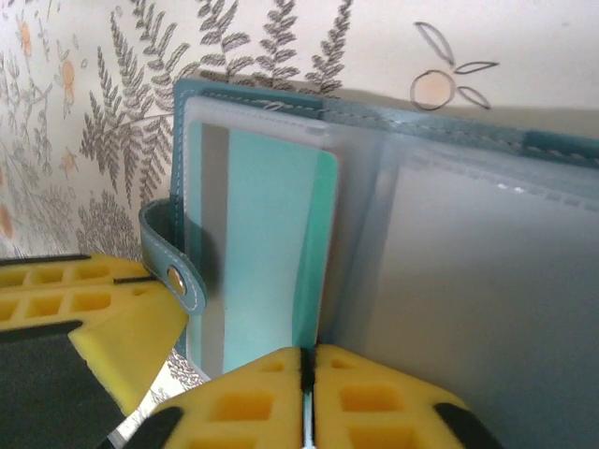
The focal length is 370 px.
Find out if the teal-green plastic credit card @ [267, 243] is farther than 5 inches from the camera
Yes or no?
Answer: No.
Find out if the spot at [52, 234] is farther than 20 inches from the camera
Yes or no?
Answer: No.
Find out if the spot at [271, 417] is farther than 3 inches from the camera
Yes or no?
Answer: No.
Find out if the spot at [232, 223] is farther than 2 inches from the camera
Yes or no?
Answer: Yes.
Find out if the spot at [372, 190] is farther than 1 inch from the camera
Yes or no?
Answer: Yes.
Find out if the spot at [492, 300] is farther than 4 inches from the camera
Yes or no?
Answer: No.
